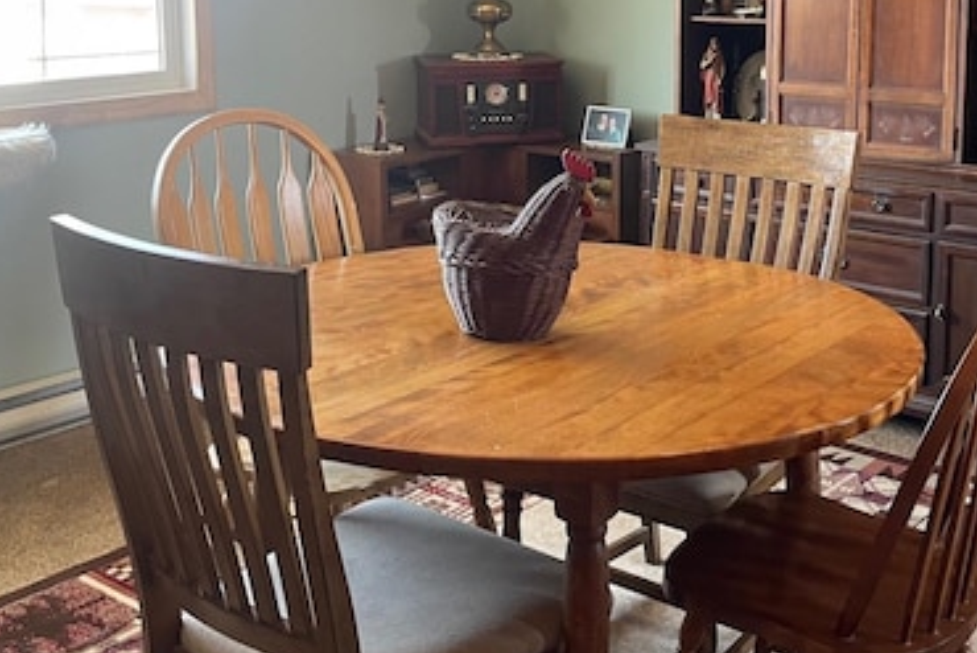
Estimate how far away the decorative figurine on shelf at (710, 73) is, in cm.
389.1
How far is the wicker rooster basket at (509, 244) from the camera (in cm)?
187.7
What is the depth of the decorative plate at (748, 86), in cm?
401.0
